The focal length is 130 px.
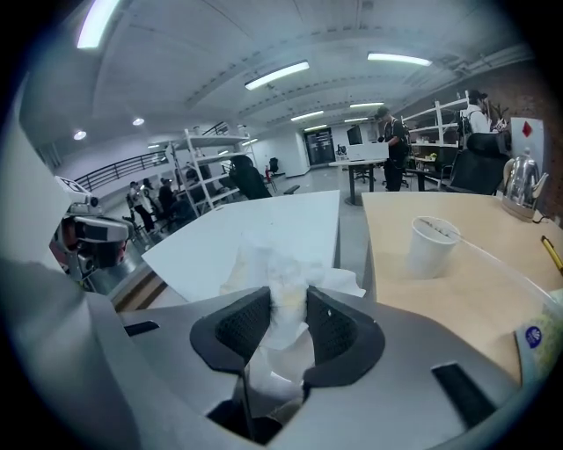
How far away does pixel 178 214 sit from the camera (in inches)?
117.17

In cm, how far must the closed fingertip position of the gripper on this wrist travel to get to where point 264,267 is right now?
3.0

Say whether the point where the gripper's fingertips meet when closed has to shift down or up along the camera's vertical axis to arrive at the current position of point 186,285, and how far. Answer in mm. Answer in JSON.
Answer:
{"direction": "down", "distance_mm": 83}

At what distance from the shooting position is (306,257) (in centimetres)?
24.0

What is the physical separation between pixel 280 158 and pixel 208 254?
5961 millimetres

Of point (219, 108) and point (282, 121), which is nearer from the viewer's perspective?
point (219, 108)

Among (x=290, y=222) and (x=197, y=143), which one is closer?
(x=290, y=222)

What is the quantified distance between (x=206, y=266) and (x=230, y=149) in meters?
4.698

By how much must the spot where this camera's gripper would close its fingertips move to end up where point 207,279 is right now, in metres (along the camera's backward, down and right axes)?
(-0.136, 0.064, -0.161)

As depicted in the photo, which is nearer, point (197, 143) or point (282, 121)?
point (197, 143)

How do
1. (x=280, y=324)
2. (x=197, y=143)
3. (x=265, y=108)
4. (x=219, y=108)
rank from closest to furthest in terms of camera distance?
(x=280, y=324)
(x=197, y=143)
(x=219, y=108)
(x=265, y=108)

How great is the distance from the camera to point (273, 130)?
5.095 meters

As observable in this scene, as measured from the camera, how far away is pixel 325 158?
543.9cm

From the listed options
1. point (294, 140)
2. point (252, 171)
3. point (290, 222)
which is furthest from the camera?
point (294, 140)

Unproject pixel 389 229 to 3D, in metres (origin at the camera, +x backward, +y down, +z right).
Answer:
(-0.253, 0.014, 0.227)

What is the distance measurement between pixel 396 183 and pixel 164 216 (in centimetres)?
511.2

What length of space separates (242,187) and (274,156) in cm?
491.1

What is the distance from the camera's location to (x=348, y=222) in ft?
6.005

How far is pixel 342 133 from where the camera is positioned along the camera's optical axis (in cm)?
494.4

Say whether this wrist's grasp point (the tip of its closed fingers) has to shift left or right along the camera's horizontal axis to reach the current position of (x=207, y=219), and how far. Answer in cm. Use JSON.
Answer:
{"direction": "left", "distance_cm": 43.2}

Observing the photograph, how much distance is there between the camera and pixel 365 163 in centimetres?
166.1

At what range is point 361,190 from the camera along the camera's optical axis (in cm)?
280.9

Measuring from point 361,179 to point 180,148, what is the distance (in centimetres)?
469.2

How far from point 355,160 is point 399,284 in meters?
2.273

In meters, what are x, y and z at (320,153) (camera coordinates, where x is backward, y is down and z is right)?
(-5.384, -3.106, 1.479)

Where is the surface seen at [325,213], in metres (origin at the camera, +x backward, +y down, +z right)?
(-0.390, -0.031, 0.117)

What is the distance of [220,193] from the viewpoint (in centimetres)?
273.1
